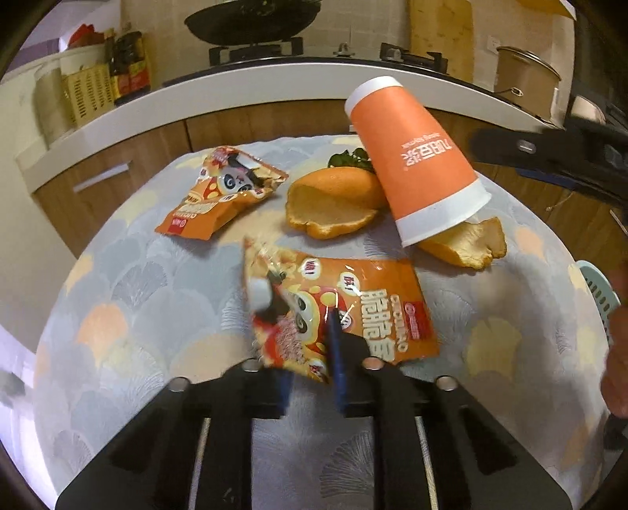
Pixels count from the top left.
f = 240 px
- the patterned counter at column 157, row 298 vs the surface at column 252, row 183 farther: surface at column 252, row 183
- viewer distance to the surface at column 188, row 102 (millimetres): 227
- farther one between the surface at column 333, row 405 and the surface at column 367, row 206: surface at column 367, row 206
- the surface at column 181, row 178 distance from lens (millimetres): 222
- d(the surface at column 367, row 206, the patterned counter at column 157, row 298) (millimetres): 158
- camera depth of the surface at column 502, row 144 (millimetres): 79
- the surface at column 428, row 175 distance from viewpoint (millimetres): 131
